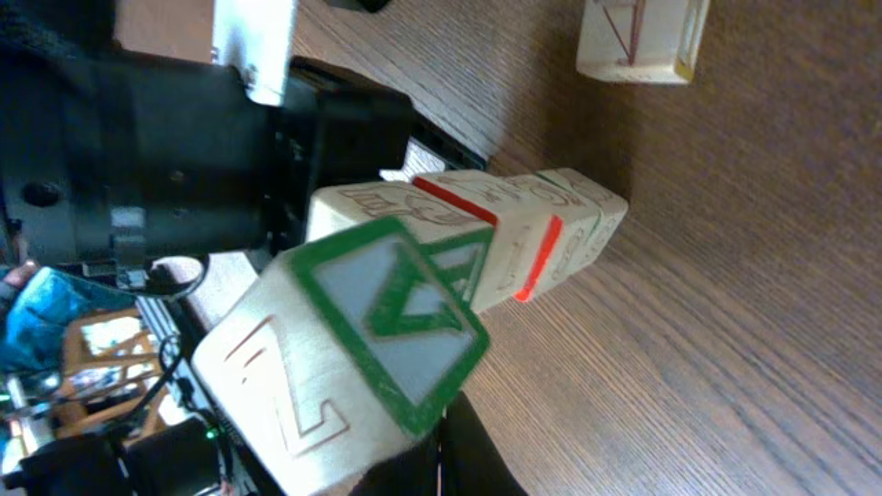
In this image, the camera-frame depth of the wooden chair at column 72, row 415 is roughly 145cm.
